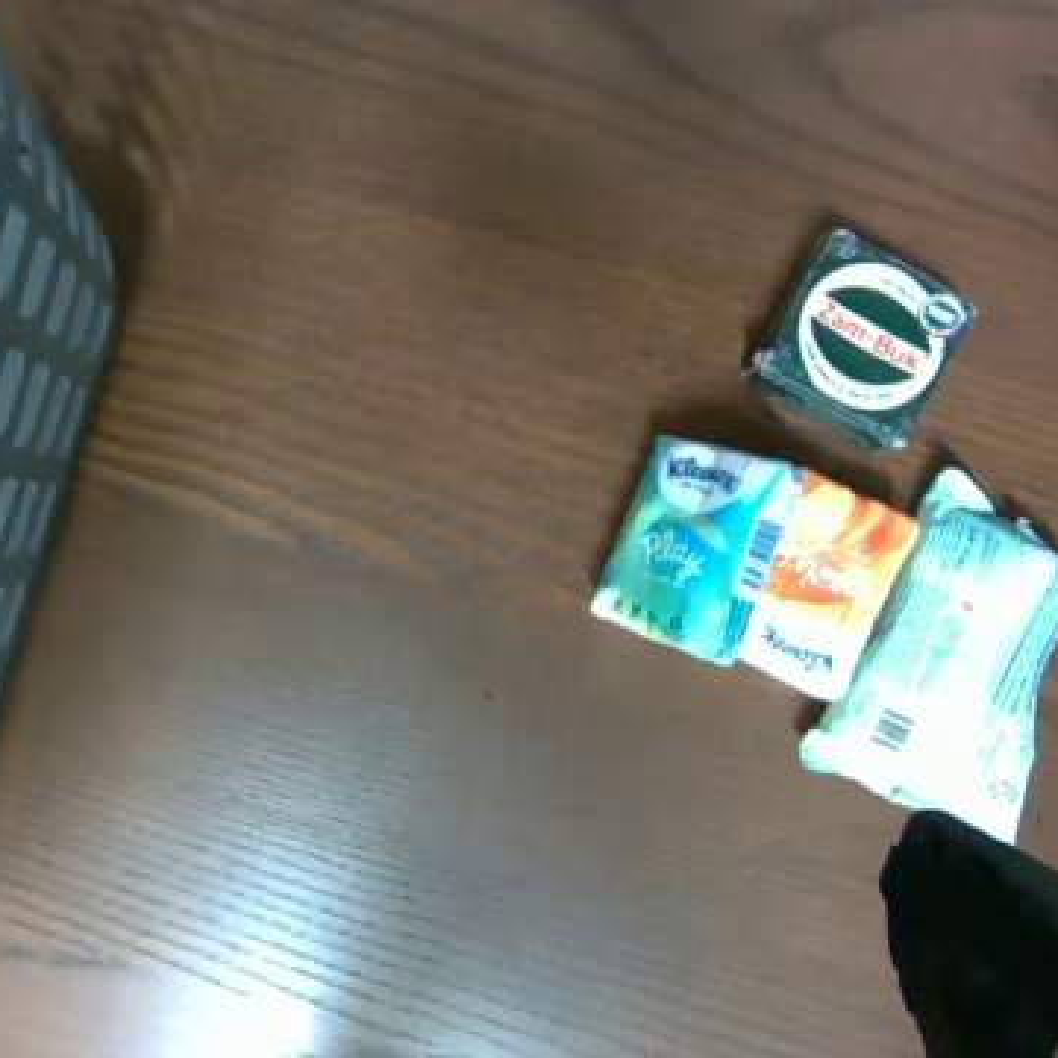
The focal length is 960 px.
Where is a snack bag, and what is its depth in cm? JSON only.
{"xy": [927, 733], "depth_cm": 34.7}
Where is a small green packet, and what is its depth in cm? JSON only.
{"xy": [874, 321], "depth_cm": 35.8}
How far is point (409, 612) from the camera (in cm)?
38.2
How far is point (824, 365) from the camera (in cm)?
35.8
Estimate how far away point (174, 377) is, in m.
0.387
